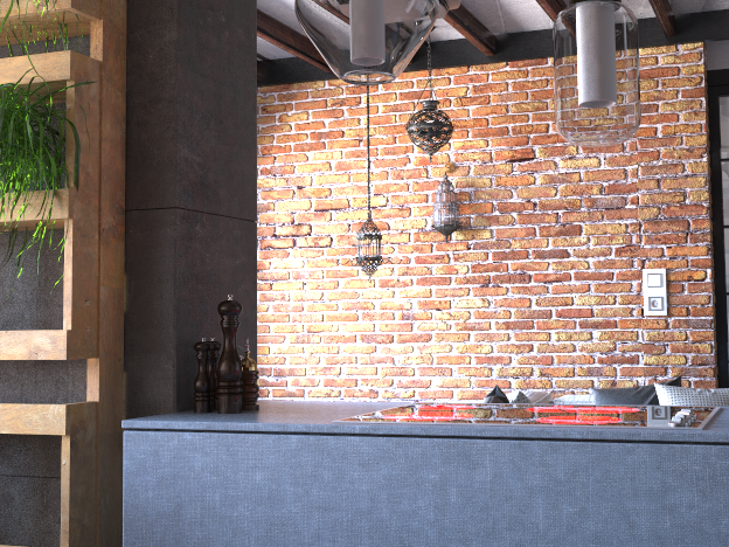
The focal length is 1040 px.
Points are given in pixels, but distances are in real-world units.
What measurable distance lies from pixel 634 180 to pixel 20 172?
4030 mm

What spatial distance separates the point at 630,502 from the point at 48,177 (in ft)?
5.13

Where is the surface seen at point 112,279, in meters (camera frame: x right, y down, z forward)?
(-0.62, 0.01, 2.59)

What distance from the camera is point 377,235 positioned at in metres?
5.96

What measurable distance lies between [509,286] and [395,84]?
1.43 meters

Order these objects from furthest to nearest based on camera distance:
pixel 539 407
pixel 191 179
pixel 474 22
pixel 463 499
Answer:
pixel 474 22, pixel 191 179, pixel 539 407, pixel 463 499

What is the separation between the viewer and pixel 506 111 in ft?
19.7

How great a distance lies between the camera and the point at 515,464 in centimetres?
201

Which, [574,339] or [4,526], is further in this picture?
[574,339]

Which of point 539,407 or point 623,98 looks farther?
point 539,407

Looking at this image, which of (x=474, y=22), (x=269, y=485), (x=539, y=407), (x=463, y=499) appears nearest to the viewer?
(x=463, y=499)

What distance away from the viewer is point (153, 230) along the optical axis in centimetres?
261

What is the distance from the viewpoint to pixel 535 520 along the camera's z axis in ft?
6.54

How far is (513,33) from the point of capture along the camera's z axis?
5.95 metres

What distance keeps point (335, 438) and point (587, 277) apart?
152 inches

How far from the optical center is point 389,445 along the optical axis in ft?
6.95

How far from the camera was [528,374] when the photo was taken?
5.88 m

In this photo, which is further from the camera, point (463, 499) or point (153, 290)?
point (153, 290)

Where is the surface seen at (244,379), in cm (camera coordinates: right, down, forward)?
(-29, 26, 257)

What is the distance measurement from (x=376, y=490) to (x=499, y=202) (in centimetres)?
403

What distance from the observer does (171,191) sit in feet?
8.51

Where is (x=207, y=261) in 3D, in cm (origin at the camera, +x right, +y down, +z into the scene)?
(-40, -3, 271)

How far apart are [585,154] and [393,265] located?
1325 millimetres
